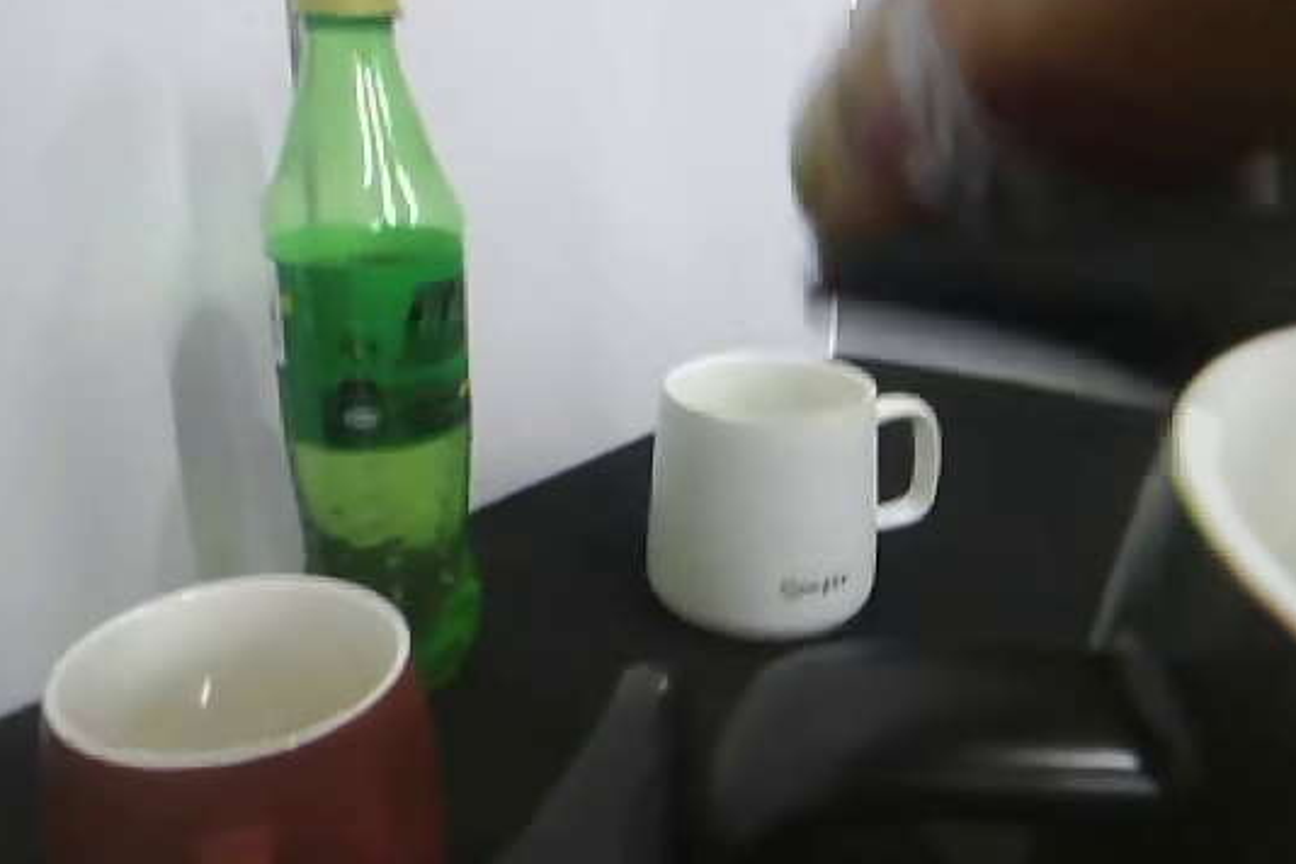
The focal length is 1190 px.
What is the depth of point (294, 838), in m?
0.255
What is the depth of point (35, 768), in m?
0.370
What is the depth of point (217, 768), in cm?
24.6
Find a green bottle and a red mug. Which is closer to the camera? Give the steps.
Green bottle: pixel (370, 304), depth ≈ 36.2 cm
Red mug: pixel (239, 777), depth ≈ 24.7 cm
Comparison: 24.7 < 36.2
Closer to the camera: red mug
